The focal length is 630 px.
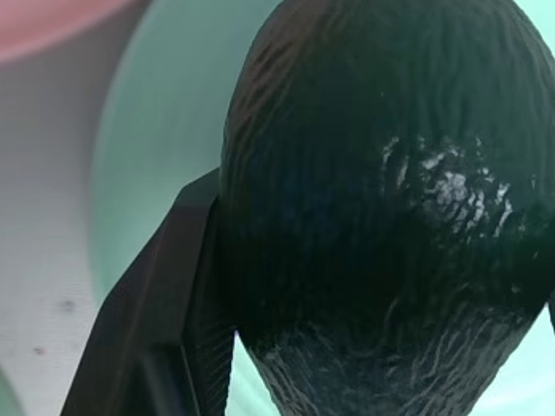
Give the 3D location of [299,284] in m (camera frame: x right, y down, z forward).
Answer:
(0.003, 0.010, 0.089)

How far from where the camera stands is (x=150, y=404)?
8.4cm

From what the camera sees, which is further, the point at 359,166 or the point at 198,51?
the point at 198,51

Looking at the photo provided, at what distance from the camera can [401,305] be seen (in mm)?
86

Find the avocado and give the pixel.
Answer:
(397,192)

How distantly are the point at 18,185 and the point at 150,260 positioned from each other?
0.093 metres

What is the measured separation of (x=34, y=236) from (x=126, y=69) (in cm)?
5.4

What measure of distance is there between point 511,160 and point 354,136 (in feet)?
0.071

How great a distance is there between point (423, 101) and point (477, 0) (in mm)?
20

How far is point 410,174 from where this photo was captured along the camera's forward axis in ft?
0.261

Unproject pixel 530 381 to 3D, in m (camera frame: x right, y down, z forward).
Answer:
(0.073, 0.050, 0.181)

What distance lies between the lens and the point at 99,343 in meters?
0.084

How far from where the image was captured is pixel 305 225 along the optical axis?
8.5 cm

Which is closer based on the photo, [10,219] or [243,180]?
[243,180]

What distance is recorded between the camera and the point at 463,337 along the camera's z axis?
0.091 meters

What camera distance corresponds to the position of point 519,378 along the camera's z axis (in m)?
0.181

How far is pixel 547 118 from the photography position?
8.6 cm
